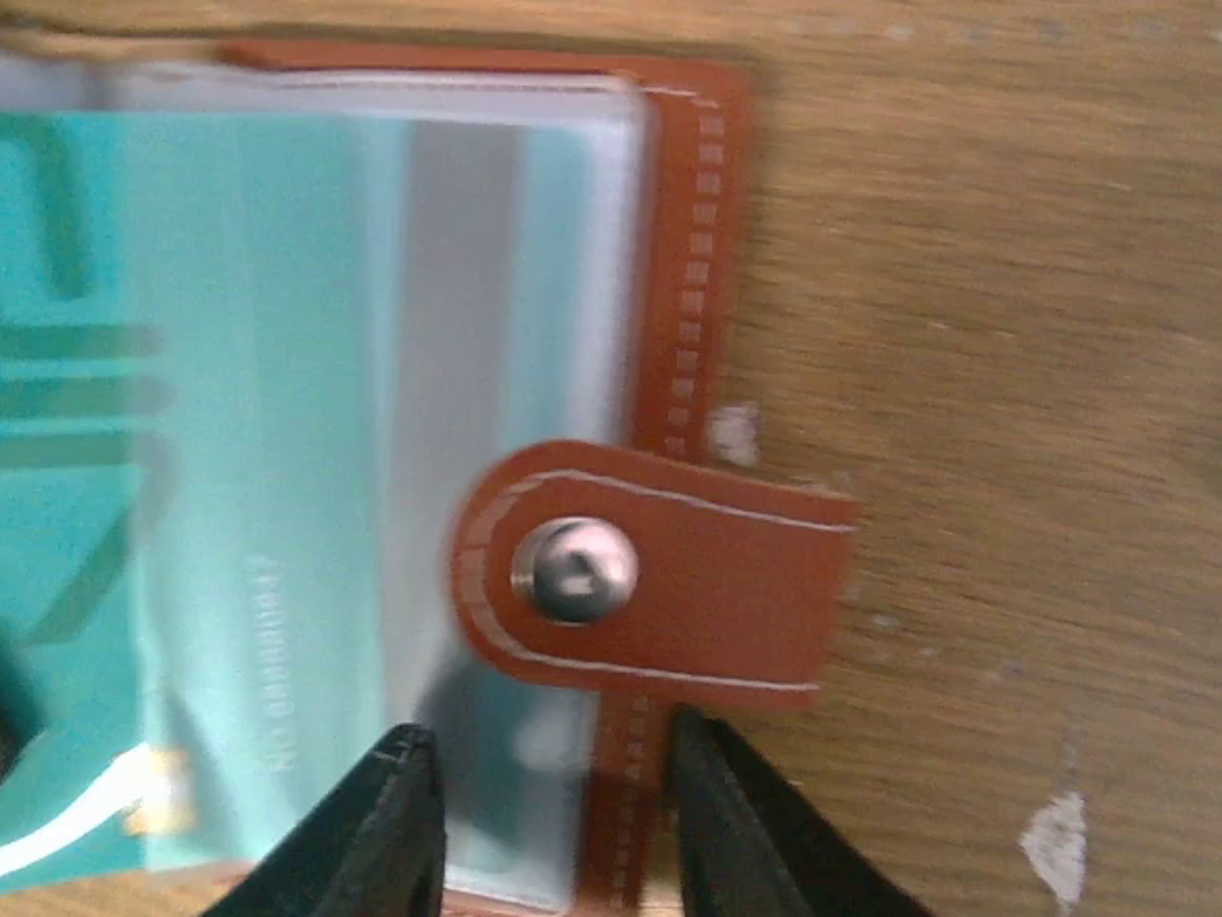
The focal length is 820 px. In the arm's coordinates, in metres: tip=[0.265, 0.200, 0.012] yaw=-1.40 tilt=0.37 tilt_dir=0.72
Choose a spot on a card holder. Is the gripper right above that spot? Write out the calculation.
Card holder: pixel (690, 255)
Spot straight below the gripper: (561, 768)
Offset right in the picture ≈ 0.014 m
Offset up in the picture ≈ 0.058 m
Picture right, in the arm's axes = (cos(yaw), sin(yaw)) = (cos(-1.40), sin(-1.40)) = (0.170, -0.985)
Picture up, in the arm's axes = (-sin(yaw), cos(yaw)) = (0.985, 0.170)
Move = offset right * picture right + offset up * picture up = 0.014 * (0.170, -0.985) + 0.058 * (0.985, 0.170) = (0.060, -0.004) m
Target = tip + move = (0.265, 0.200) + (0.060, -0.004) = (0.325, 0.196) m
Distance to move = sqrt(0.060^2 + (-0.004)^2) = 0.060 m
Lined up (within 0.02 m)? 0.060 >= 0.02, so no
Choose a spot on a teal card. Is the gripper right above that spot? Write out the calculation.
Teal card: pixel (74, 506)
Spot straight below the gripper: (561, 768)
Offset right in the picture ≈ -0.051 m
Offset up in the picture ≈ 0.033 m
Picture right, in the arm's axes = (cos(yaw), sin(yaw)) = (cos(-1.40), sin(-1.40)) = (0.170, -0.985)
Picture up, in the arm's axes = (-sin(yaw), cos(yaw)) = (0.985, 0.170)
Move = offset right * picture right + offset up * picture up = -0.051 * (0.170, -0.985) + 0.033 * (0.985, 0.170) = (0.024, 0.056) m
Target = tip + move = (0.265, 0.200) + (0.024, 0.056) = (0.289, 0.256) m
Distance to move = sqrt(0.024^2 + 0.056^2) = 0.061 m
Lined up (within 0.02 m)? 0.061 >= 0.02, so no
